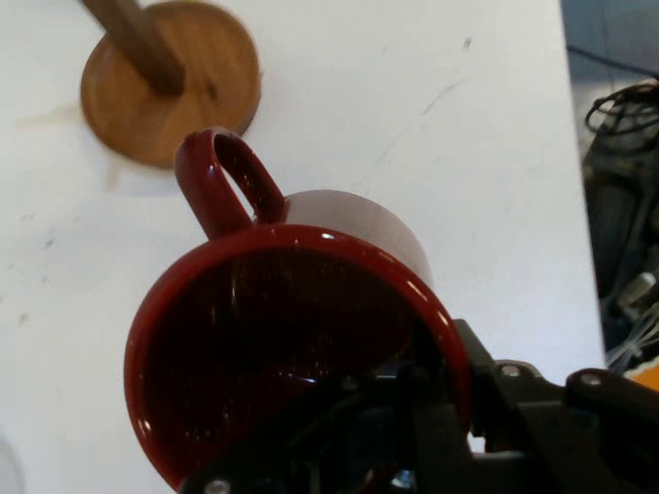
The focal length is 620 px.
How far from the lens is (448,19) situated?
0.482 m

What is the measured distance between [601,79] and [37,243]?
0.904m

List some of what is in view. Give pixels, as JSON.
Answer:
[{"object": "red mug", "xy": [299, 340]}]

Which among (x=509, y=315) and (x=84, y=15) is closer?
(x=509, y=315)

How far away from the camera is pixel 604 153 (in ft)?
2.811

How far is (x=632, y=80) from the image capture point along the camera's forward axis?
1020 mm

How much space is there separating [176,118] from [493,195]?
0.807ft

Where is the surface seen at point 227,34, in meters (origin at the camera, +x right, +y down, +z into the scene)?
(-0.081, -0.167, 0.493)

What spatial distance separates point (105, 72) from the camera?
50.2 cm

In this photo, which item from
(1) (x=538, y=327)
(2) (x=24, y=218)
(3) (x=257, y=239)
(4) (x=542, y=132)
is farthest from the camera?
(2) (x=24, y=218)

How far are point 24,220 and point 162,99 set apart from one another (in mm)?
146

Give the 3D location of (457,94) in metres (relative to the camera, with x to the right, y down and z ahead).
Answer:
(0.094, -0.113, 0.462)

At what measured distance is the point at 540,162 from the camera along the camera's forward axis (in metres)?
0.435

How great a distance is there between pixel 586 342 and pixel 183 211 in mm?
296

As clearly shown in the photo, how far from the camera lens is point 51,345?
0.460 m

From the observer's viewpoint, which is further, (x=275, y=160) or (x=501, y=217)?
(x=275, y=160)

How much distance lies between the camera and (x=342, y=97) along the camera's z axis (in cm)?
47.9

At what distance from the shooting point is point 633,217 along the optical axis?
2.740 ft
